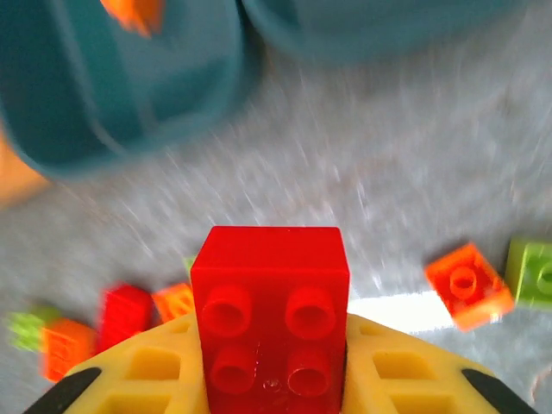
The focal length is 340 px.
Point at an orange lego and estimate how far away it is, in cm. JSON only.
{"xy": [472, 291], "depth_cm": 18.3}
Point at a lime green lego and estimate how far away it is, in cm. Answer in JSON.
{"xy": [530, 258], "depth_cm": 17.4}
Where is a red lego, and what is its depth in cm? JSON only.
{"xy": [271, 285], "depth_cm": 6.4}
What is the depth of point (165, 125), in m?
0.240
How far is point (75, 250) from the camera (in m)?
0.284
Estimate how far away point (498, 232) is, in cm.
19.5
